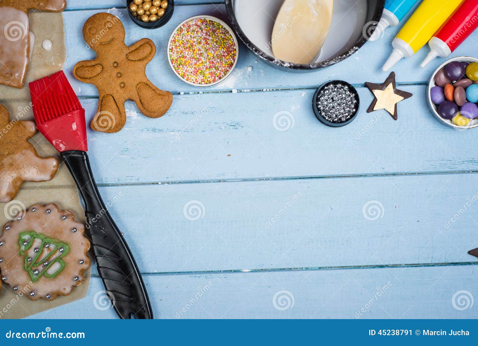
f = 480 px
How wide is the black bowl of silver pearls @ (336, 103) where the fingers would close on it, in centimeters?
3.8 cm.

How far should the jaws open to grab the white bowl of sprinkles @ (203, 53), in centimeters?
5.8 cm.

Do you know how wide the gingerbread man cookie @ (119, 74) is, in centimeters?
6.5 cm.

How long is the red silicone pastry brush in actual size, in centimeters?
20.9 cm.

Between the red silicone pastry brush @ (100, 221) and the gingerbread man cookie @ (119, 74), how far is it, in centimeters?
12.1 cm.

